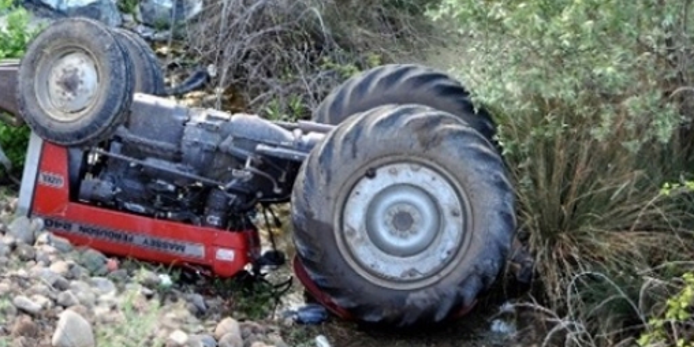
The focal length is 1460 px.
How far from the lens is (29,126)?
24.1ft

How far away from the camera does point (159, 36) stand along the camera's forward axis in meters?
10.9

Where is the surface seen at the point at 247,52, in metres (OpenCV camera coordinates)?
(-0.70, -0.85, 10.29)

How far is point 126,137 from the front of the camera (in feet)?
23.8

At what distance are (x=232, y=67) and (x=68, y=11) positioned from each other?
132 centimetres

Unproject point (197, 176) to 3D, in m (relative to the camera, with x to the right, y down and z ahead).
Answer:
(-0.74, 0.02, 7.19)

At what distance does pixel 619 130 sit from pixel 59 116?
8.99 ft

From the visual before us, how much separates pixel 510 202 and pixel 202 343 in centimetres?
158

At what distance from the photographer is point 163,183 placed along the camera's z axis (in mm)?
7240

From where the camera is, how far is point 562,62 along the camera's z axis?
21.9 feet

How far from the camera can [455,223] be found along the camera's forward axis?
22.1ft

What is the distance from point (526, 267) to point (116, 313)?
221 centimetres

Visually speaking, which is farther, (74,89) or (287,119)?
(287,119)

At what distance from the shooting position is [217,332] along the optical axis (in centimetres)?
647

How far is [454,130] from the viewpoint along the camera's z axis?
22.2 ft

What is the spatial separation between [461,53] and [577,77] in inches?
137

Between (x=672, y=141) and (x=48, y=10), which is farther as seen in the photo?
(x=48, y=10)

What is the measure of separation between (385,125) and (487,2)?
2.57 ft

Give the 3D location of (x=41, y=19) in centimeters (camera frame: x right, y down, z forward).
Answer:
(-215, -108, 1023)

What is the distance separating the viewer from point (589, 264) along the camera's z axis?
701cm
